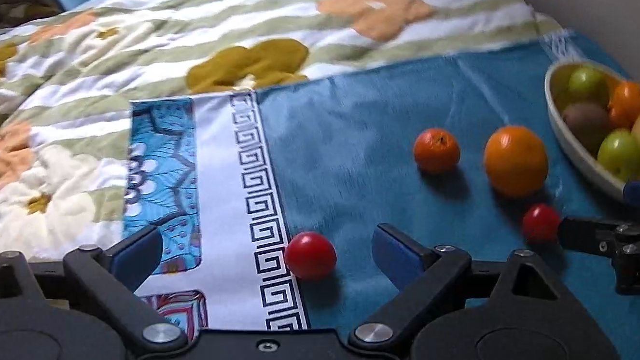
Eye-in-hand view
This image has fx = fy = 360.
> Before the grasp: does the cherry tomato @ (x=310, y=254) fit within a 3 inches grip aperture? Reply YES or NO.
YES
> How far is the cherry tomato @ (x=310, y=254) from where the picture was taken?
Roughly 8.6 inches.
